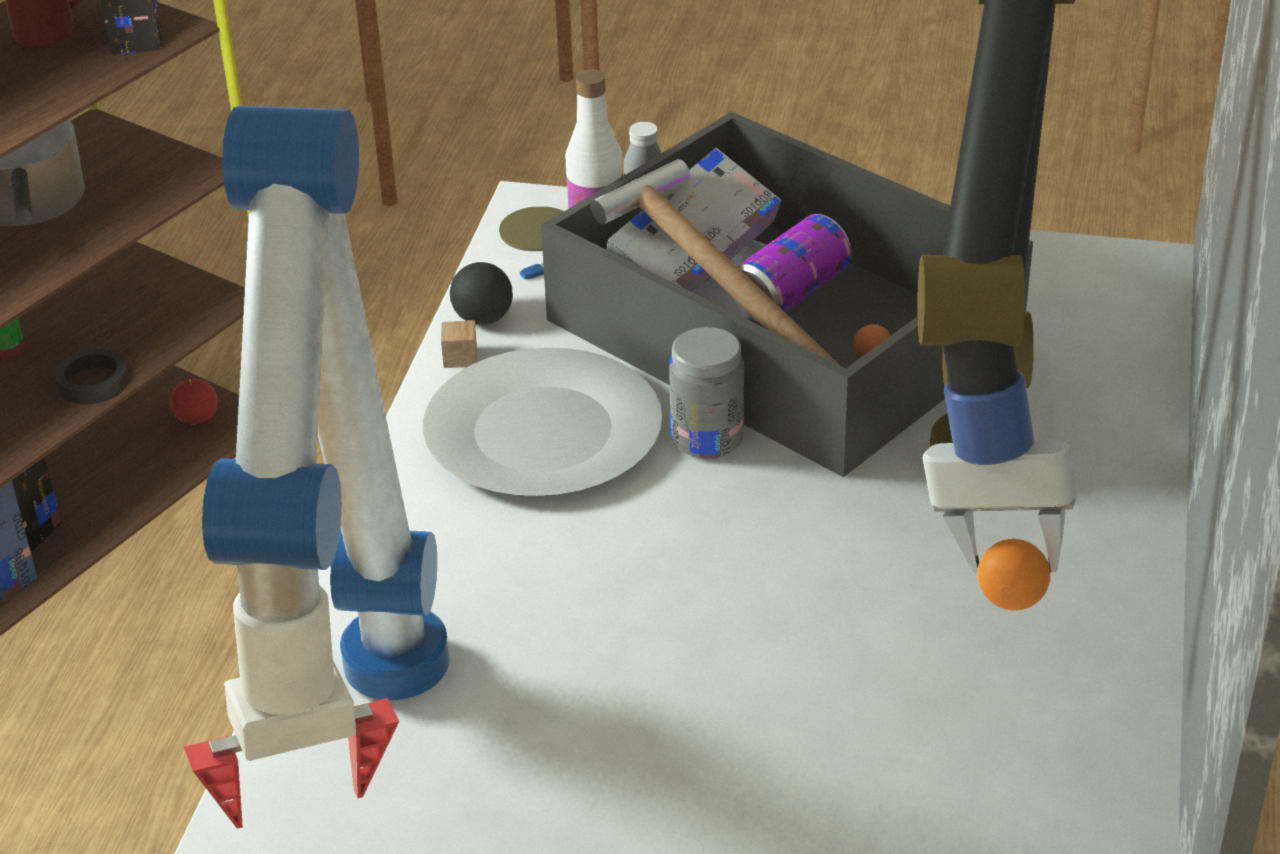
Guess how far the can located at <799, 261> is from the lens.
About 2.21 meters
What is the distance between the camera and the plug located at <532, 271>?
About 2.40 meters
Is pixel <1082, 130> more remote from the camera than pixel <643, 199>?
Yep
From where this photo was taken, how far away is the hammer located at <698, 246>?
About 2.20 meters
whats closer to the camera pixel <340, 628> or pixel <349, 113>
Pixel <349, 113>
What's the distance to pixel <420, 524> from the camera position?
About 2.08 meters
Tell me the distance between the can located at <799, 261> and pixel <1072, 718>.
About 0.57 meters
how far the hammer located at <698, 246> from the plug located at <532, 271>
About 0.26 meters
